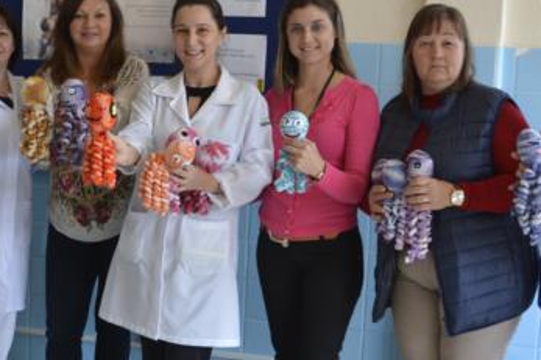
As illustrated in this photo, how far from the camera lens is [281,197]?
2927 millimetres

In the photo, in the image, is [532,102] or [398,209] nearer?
[398,209]

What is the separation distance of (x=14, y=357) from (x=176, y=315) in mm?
1341

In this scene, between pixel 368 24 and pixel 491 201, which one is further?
pixel 368 24

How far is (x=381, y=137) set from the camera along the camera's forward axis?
9.50 ft

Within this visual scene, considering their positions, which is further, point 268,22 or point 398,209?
point 268,22

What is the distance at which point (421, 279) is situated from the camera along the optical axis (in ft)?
9.38

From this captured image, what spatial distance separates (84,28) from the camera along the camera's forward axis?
3.11 m

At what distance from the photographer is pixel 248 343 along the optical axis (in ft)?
12.5

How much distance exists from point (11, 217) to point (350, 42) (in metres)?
1.29

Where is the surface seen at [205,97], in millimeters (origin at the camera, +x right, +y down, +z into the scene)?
(-188, -236, 2986)

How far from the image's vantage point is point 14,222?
3.25 meters

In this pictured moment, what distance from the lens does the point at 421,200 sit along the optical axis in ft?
8.73

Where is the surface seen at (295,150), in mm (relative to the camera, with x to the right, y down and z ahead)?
(62, -76, 2714)

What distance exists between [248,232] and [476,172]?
1.18m

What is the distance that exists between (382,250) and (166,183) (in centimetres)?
64

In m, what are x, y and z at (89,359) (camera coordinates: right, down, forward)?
(-0.70, 0.70, 4.00)

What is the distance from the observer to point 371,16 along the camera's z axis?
3.60 m

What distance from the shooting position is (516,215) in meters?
2.60

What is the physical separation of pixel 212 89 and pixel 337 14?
407mm

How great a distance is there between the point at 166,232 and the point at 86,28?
68 centimetres
